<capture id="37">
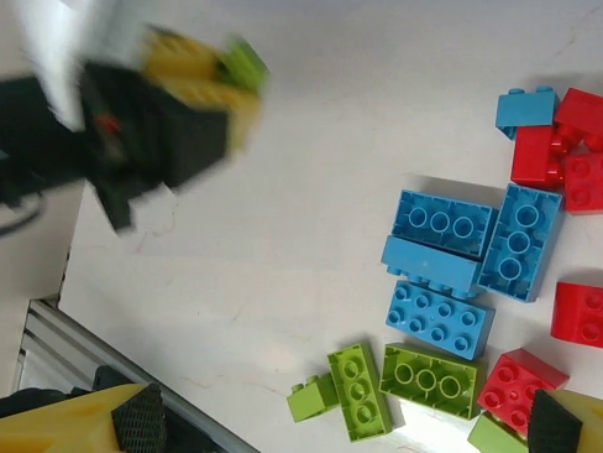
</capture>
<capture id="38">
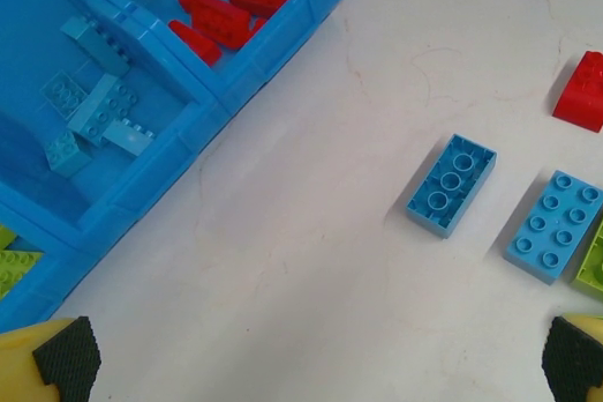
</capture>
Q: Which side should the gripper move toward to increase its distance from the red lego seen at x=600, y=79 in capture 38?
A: left
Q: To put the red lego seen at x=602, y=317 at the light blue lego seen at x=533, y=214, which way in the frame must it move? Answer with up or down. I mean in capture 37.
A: up
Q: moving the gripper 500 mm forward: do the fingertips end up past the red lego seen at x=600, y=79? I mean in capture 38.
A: yes
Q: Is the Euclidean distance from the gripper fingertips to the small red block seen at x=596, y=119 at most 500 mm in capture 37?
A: yes
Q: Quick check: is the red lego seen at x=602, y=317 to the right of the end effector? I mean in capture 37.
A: yes
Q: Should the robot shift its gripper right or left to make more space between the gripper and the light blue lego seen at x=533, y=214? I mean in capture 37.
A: left
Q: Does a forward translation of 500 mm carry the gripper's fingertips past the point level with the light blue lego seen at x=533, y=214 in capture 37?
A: yes
